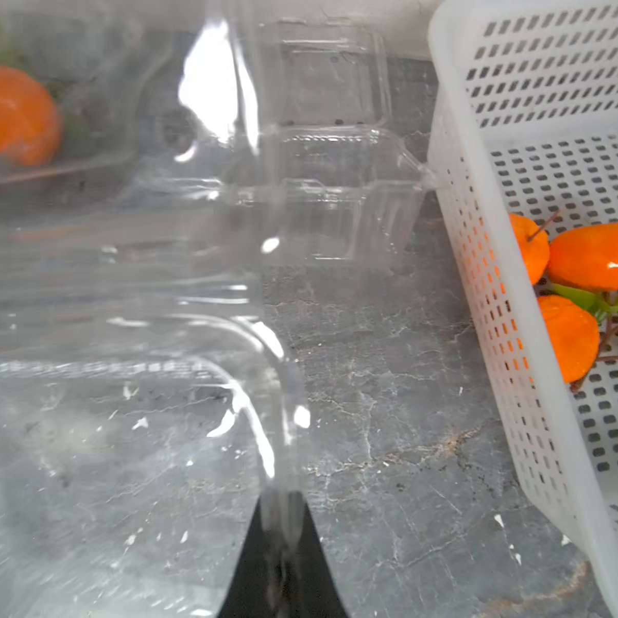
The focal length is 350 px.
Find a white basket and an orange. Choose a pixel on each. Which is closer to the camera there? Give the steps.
White basket: pixel (611, 110), depth ~ 29.7 cm
Orange: pixel (604, 258), depth ~ 23.4 cm
Comparison: 23.4 < 29.7
Answer: orange
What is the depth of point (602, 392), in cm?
26.7
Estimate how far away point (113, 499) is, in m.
0.245
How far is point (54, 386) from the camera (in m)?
0.262
